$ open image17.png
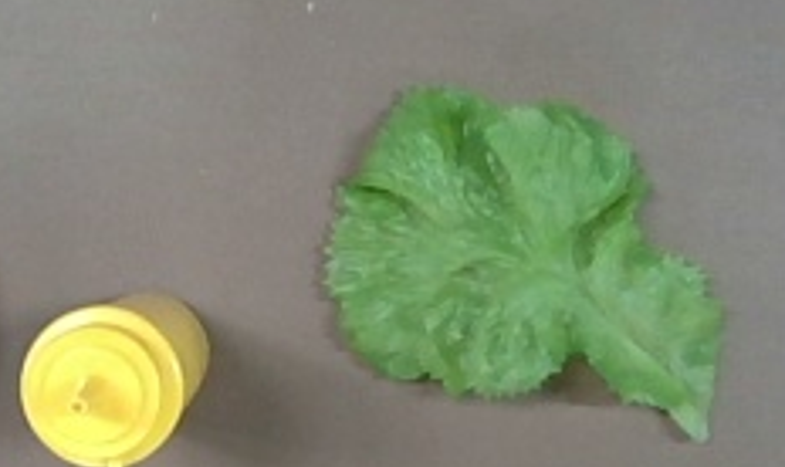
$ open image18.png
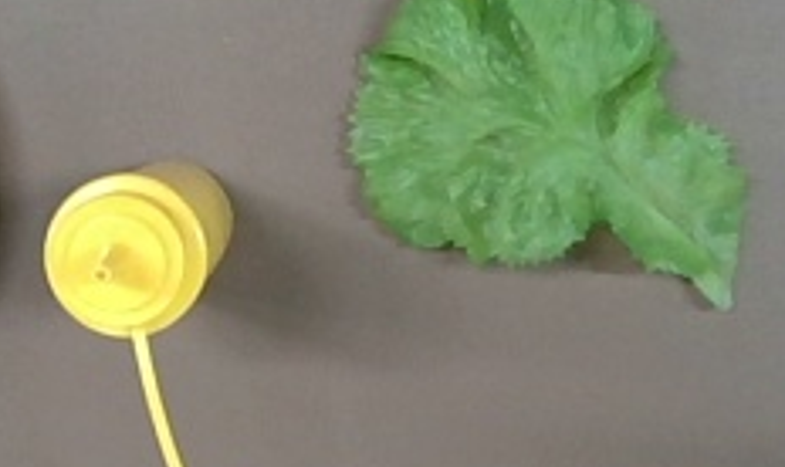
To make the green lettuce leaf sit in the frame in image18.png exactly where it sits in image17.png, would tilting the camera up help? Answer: Yes.
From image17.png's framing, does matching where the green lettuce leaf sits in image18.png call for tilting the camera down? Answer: Yes.
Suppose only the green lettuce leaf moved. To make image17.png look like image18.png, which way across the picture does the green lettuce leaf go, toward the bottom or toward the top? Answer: Toward the top.
